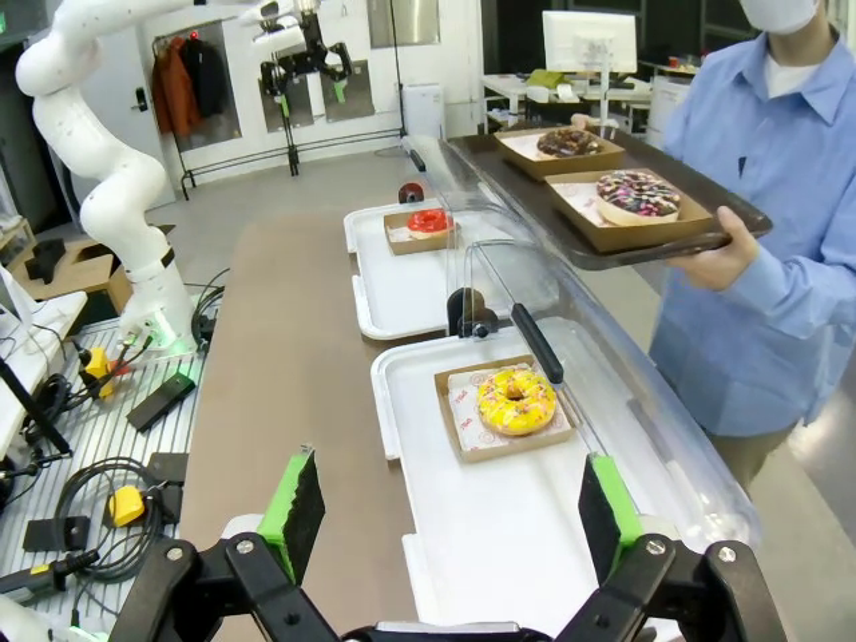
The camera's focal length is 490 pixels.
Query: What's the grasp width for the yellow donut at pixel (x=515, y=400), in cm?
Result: Something like 9.1 centimetres.
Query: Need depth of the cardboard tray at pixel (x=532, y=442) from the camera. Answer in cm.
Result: Its depth is about 52.7 centimetres.
